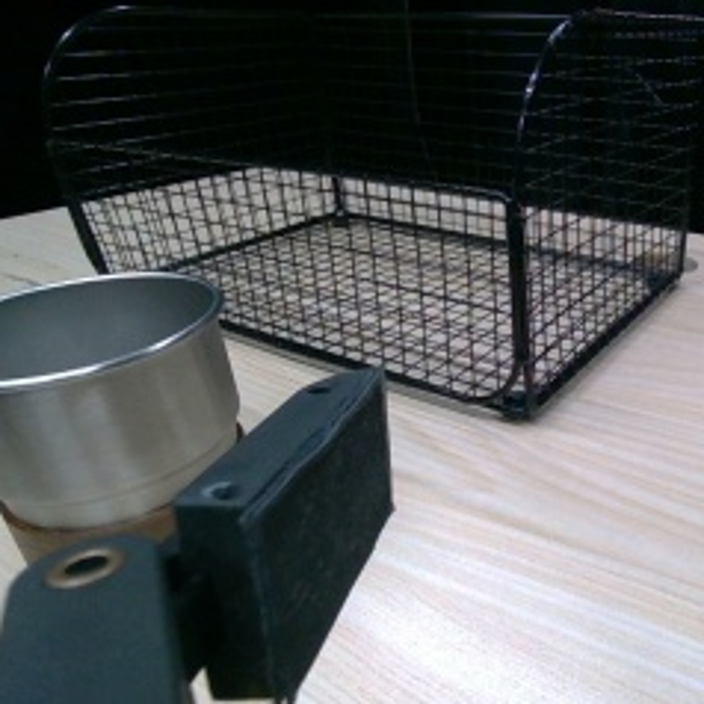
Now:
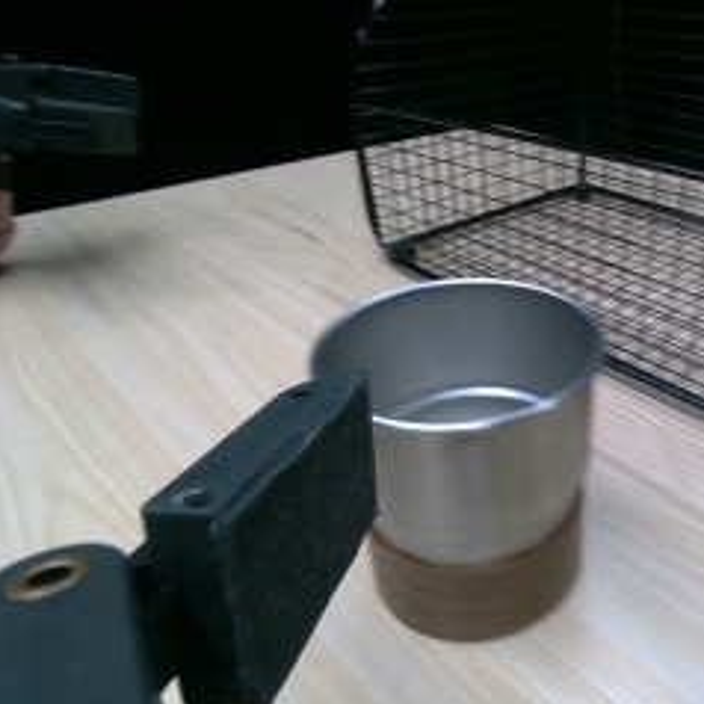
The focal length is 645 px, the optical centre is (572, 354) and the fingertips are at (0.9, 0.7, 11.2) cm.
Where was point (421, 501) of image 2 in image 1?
[47, 458]
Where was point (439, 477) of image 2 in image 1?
[60, 430]
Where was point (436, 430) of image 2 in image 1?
[42, 382]
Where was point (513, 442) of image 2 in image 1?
[131, 382]
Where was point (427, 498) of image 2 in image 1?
[52, 453]
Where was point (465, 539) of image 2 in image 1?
[104, 492]
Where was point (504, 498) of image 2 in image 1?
[138, 438]
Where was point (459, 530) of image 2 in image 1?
[95, 484]
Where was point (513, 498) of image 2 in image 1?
[149, 436]
